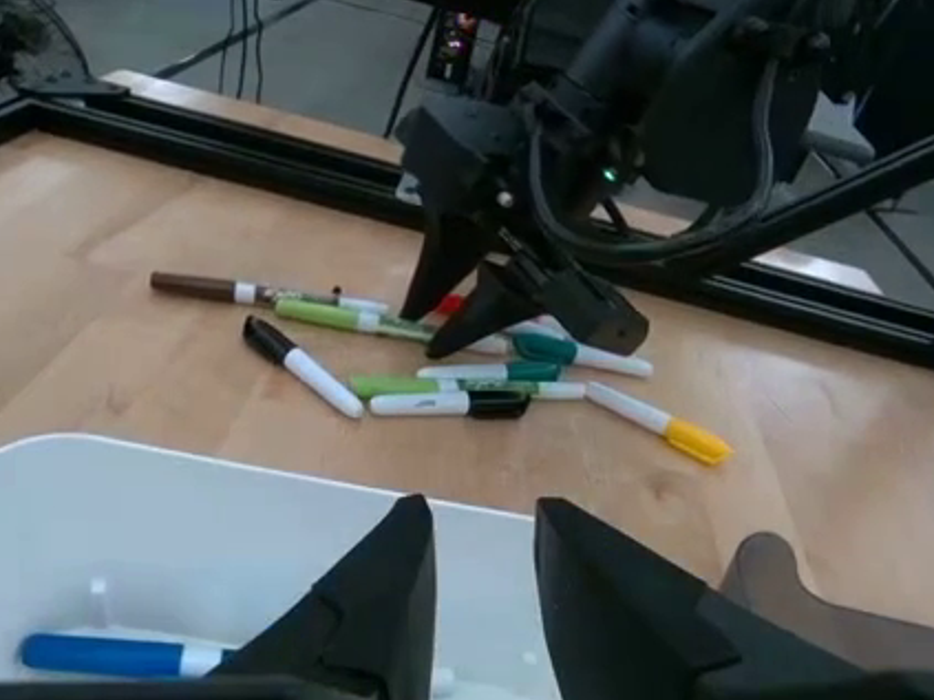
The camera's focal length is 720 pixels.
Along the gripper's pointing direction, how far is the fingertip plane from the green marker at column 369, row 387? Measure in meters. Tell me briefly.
Still 0.250 m.
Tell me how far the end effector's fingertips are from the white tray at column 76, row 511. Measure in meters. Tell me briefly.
Something like 0.144 m.
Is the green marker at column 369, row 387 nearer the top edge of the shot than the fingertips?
Yes.
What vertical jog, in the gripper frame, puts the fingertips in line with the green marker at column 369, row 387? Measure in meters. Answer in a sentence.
Shift 0.065 m down.
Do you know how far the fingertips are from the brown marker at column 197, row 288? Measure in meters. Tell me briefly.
Estimated at 0.331 m.
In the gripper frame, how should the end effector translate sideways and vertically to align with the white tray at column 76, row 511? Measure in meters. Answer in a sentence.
It's 0.107 m left and 0.045 m down in the gripper's frame.
